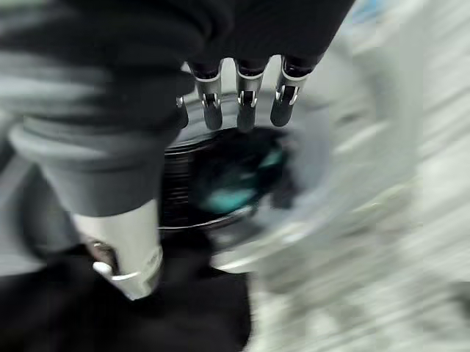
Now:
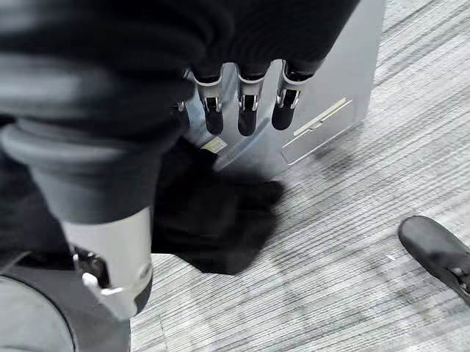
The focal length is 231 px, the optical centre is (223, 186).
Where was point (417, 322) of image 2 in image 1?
out of view
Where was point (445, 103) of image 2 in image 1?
out of view
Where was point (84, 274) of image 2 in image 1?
on the gripper
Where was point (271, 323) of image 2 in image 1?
out of view
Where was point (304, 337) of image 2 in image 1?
out of view
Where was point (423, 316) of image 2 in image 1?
out of view
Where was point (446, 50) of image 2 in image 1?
out of view
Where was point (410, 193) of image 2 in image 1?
out of view
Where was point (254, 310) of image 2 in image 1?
out of view
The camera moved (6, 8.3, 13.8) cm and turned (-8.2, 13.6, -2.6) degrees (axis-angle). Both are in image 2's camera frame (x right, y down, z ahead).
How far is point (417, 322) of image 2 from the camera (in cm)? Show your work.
Match in image 1: out of view, so can't triangulate
Depth ~ 39.9 cm
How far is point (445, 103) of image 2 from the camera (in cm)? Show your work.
Match in image 1: out of view, so can't triangulate
Depth ~ 44.4 cm
